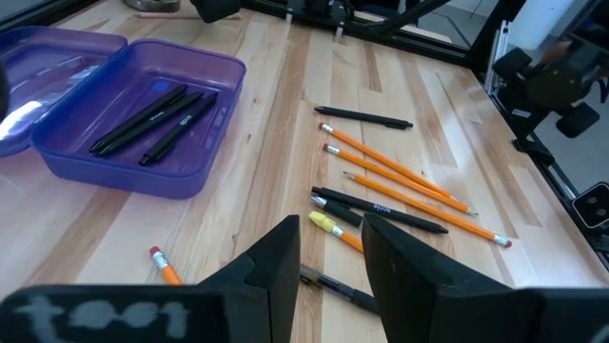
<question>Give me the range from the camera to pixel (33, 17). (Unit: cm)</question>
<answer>About 40.1cm.</answer>
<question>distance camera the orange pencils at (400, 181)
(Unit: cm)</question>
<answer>About 35.4cm.</answer>
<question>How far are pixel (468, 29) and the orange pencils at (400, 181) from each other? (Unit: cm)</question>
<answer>About 377.7cm.</answer>
